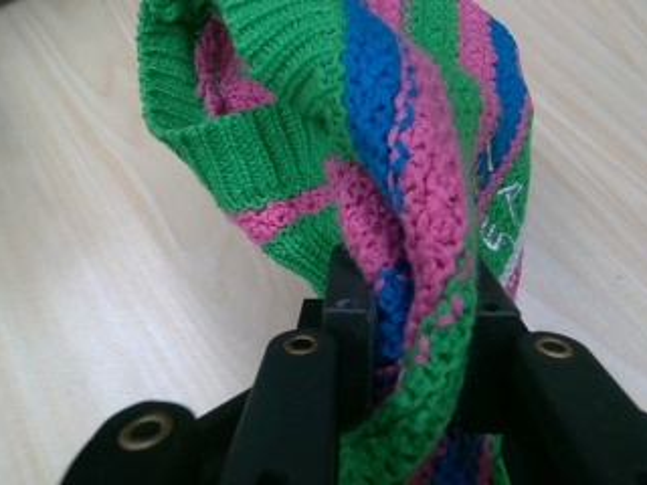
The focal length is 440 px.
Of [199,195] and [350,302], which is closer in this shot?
[350,302]

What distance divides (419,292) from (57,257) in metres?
0.216

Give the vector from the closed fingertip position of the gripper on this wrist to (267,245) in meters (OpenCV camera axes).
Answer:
(-0.032, -0.006, 0.008)

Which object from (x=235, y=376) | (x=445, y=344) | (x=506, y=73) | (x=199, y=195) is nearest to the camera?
(x=445, y=344)

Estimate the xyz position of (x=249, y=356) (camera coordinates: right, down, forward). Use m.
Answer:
(-0.032, 0.051, 0.200)

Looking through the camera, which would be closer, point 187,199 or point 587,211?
point 587,211

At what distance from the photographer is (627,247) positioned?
194mm

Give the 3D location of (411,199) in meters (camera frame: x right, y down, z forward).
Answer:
(0.015, -0.007, 0.074)

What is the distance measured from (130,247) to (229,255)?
5.1cm

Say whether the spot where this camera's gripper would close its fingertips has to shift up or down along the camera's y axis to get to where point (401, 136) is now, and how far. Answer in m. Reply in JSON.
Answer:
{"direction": "up", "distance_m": 0.025}

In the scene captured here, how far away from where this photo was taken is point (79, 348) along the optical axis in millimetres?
212

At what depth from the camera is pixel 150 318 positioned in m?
0.212

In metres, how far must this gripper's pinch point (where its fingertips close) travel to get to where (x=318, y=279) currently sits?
0.019

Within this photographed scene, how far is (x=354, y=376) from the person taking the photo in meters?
0.076

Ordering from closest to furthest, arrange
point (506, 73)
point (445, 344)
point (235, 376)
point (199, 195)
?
1. point (445, 344)
2. point (506, 73)
3. point (235, 376)
4. point (199, 195)

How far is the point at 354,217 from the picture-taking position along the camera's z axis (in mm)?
91

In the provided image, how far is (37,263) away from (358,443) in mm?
215

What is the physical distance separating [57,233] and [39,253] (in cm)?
1.3

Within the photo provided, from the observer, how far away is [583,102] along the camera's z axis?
0.224 meters

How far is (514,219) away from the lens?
0.394 feet

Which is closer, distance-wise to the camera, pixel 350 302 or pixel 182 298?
pixel 350 302

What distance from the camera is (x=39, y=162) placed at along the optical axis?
0.253 meters

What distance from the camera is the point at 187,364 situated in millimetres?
202

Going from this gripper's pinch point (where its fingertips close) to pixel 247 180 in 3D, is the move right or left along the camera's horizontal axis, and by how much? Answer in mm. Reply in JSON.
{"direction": "left", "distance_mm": 37}

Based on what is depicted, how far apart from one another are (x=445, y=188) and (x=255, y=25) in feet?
0.173

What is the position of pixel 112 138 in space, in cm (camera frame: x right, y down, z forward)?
(-11.6, -5.8, 25.3)
